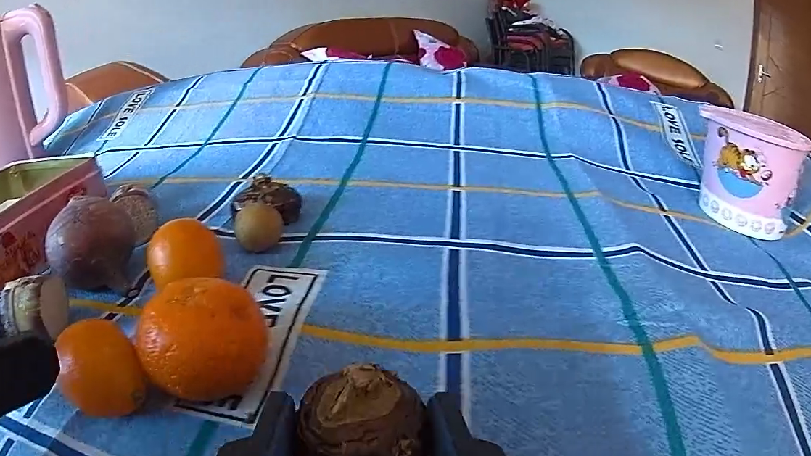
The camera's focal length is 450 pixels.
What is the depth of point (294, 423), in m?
0.111
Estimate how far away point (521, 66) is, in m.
3.316
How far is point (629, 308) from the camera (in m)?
0.166
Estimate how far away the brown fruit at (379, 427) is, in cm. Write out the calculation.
Real span: about 3.2 cm
Endpoints: (297, 427), (426, 427)
Apparent span = 426 - 297 = 129 px
Distance from the camera = focal length * real span / apparent span = 450 * 3.2 / 129 = 11.2 cm
